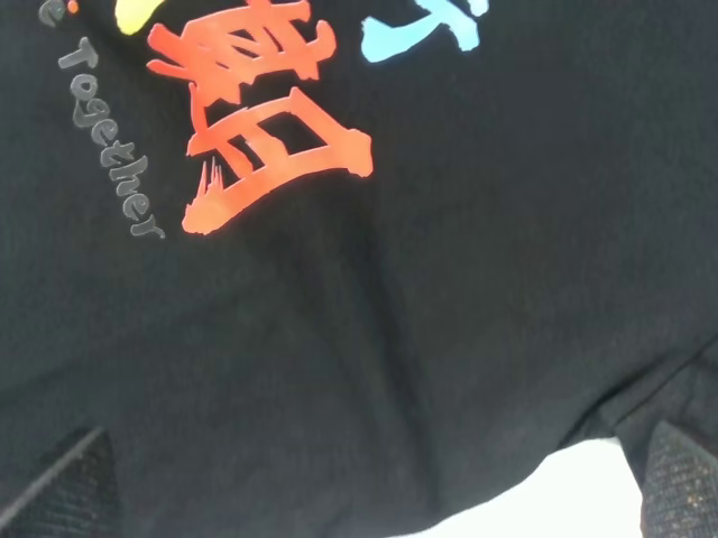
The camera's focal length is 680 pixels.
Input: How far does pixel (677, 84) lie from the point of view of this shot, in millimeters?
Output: Approximately 193mm.
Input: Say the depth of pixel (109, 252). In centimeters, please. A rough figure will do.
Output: Approximately 23cm.
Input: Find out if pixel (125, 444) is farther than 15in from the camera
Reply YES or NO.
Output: NO.
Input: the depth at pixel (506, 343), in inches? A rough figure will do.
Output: Approximately 8in.
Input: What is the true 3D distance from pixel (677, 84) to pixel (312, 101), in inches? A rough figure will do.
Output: Approximately 4in.
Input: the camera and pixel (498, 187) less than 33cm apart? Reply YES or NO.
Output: YES.
